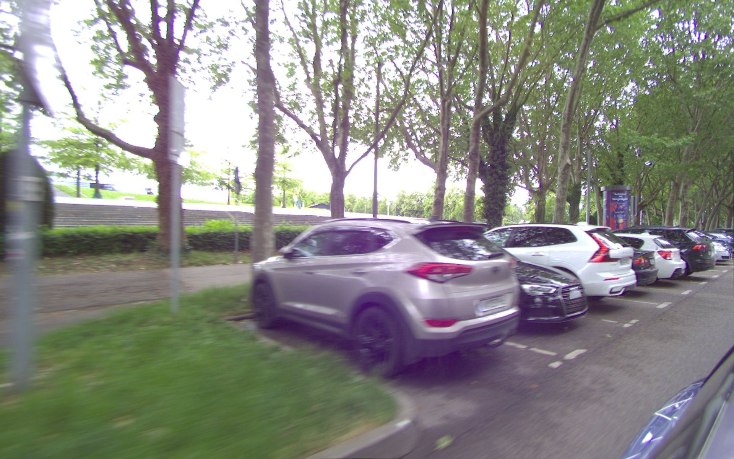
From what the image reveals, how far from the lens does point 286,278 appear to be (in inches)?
213

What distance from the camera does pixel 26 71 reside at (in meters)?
2.65

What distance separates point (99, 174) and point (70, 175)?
12.6 ft

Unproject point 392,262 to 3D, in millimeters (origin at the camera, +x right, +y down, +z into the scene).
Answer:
(311, 371, 3936)

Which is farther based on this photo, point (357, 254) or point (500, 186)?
point (500, 186)

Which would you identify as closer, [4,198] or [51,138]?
[4,198]

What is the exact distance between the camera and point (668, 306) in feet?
24.2

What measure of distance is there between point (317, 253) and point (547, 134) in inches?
1209

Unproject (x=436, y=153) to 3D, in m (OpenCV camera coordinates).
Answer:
(4.81, -4.45, 24.54)

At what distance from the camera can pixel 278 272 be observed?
18.4ft

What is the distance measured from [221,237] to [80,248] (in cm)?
445

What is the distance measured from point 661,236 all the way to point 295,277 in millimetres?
10765

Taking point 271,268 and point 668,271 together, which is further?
point 668,271

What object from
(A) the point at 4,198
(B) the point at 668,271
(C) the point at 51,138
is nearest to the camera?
(B) the point at 668,271

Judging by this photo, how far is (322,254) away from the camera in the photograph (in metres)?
4.98

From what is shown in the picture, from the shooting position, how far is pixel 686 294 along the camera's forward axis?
28.3 feet

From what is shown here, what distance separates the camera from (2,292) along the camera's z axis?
773 cm

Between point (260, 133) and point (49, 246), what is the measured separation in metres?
9.15

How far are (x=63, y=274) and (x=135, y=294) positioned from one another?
337 centimetres

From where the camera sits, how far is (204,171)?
35.7 metres

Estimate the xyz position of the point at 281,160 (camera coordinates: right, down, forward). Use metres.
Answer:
(-9.10, -7.09, 43.19)

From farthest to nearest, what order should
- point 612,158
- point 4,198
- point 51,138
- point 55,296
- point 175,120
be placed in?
point 612,158 > point 51,138 > point 4,198 > point 55,296 > point 175,120

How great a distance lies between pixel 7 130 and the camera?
31479mm
